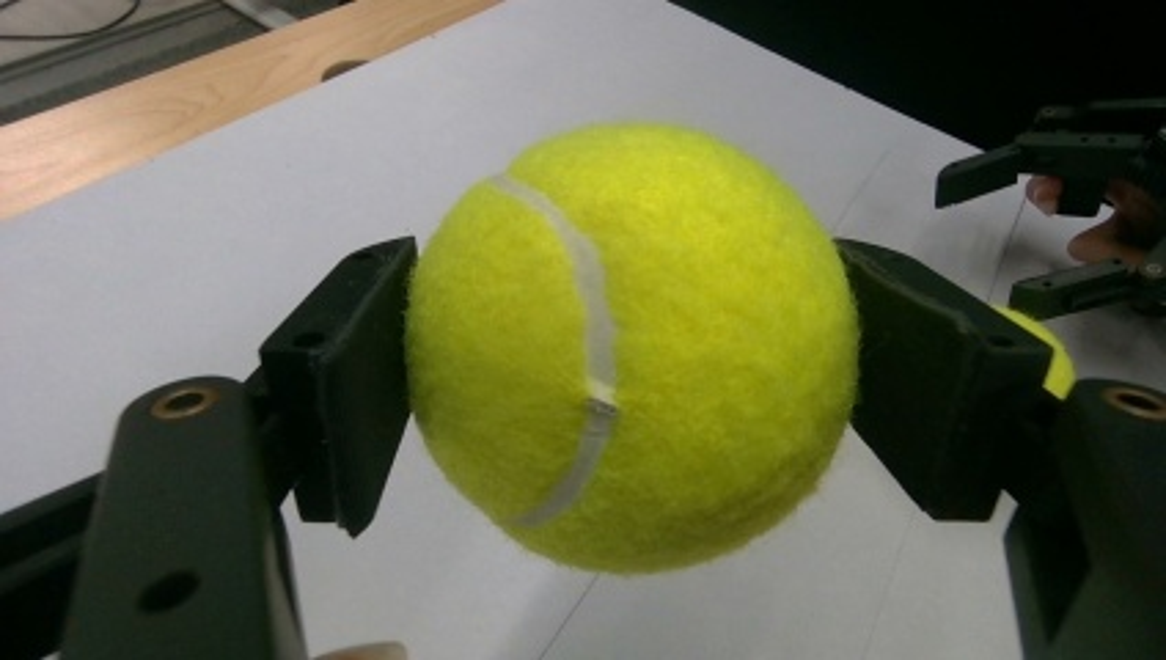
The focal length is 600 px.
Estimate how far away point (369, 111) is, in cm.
35.6
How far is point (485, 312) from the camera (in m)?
0.08
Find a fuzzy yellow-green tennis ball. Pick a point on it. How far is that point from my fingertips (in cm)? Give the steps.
Where the fingertips would meet: pixel (609, 304), depth: about 10.8 cm
Fuzzy yellow-green tennis ball: pixel (633, 334), depth: about 7.3 cm
Ahead = object depth - fingertip depth = 7.3 - 10.8 = -3.5 cm
Right of the fingertips: about 0.1 cm
Down from the fingertips: about 0.5 cm
Total distance = sqrt(ahead^2 + right^2 + down^2) = sqrt((-3.5)^2 + 0.1^2 + 0.5^2) = 3.5 cm
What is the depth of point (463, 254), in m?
0.08
